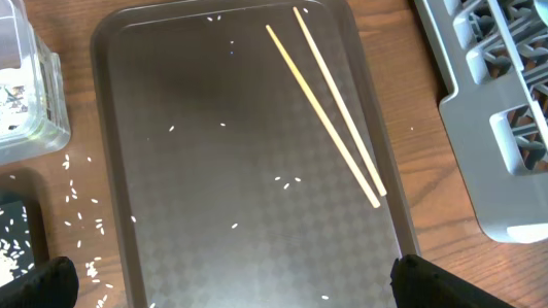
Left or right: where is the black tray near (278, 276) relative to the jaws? Right
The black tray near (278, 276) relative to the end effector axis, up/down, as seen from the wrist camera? Down 19.4 cm
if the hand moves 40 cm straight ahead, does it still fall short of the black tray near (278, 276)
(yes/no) No
